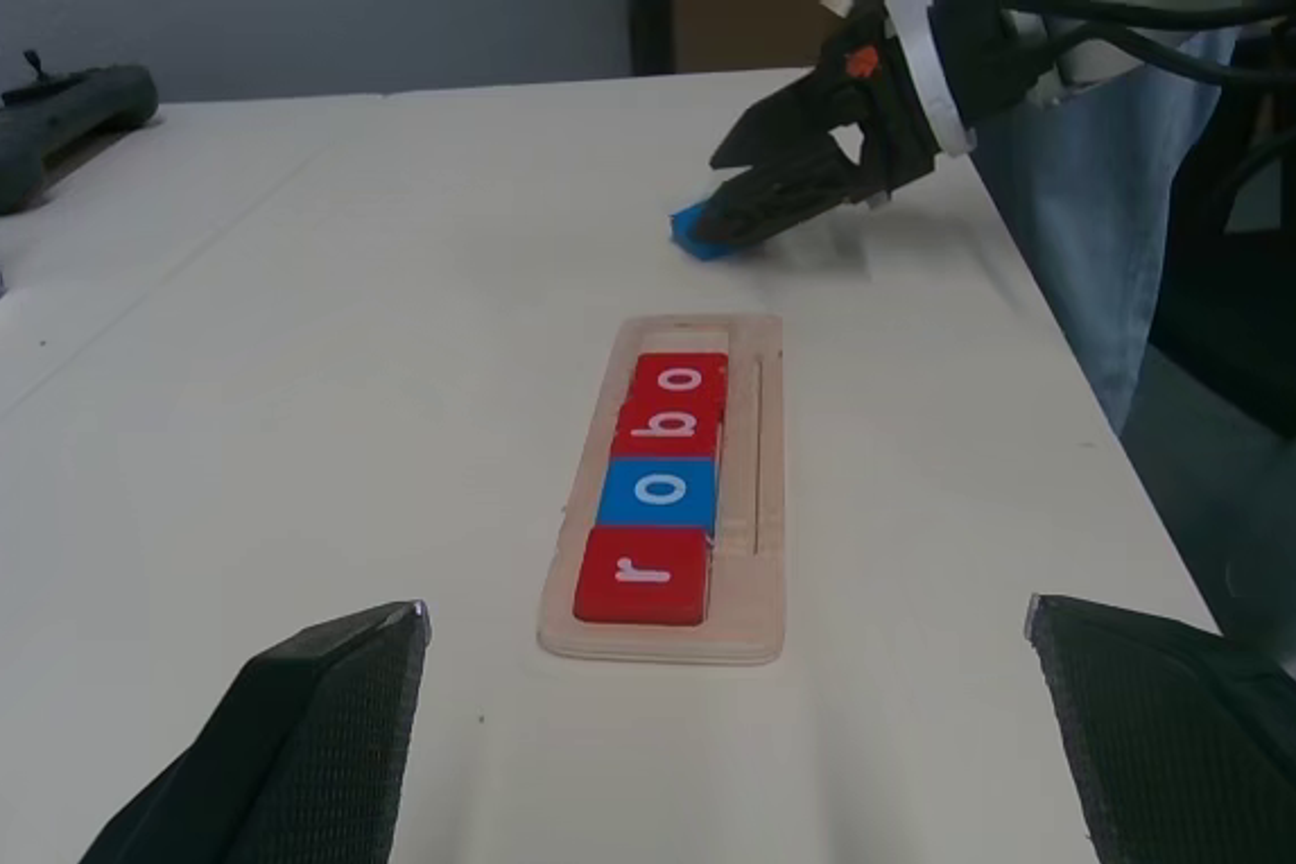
I'm about to grab the small blue tile at <648, 491>. How wide is it (centimetres)? Leave out the unit.
2.8
More than 4 centimetres wide: is that true of the red block at <643, 575>?
no
